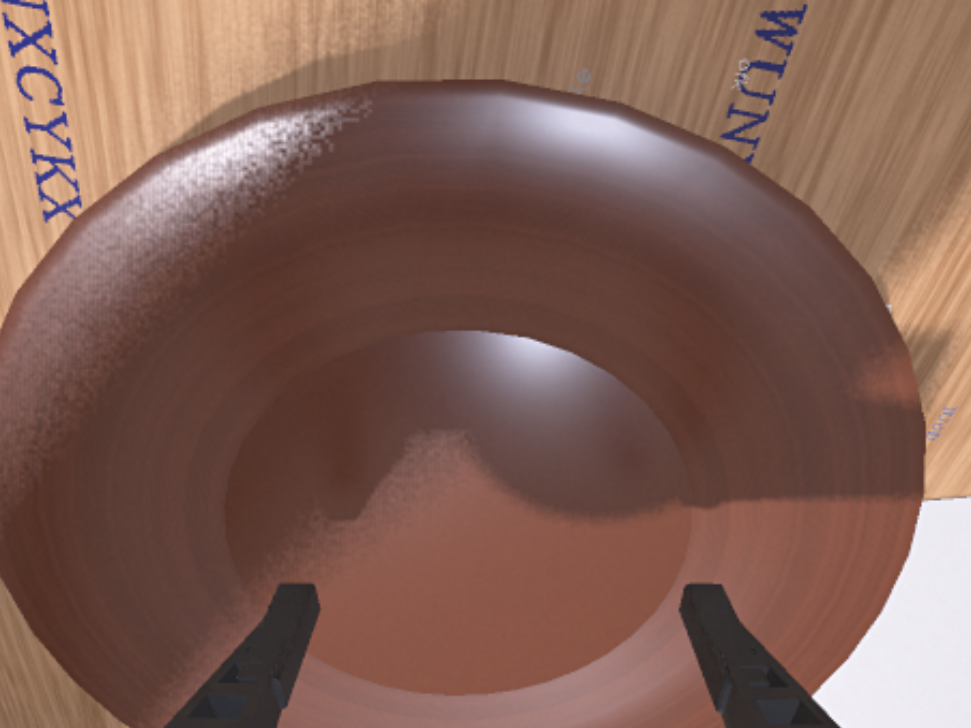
### what's the side-to-side gap from the fingers to the plate at <450, 441>
left: 1.4 cm

### How far forward is the plate at <450, 441>, measured from the fingertips along where the gripper points?
~3.0 cm

### What's the horizontal offset of the point at <583, 660> from the tool tip in this view?
right: 3.3 cm

### What's the planar correction from the current tool axis to the point at <673, 327>?
right: 4.2 cm, up: 6.6 cm

### Looking at the wrist camera feed, what's the up/down separation between the plate at <450, 441> and the gripper's pointing line?
up: 3.0 cm

### How far must I push the gripper forward so the fingertips line up with the point at <673, 327>?
~2.7 cm

### My hand camera: how far up or down to the point at <583, 660> from my aim?
down: 6.5 cm

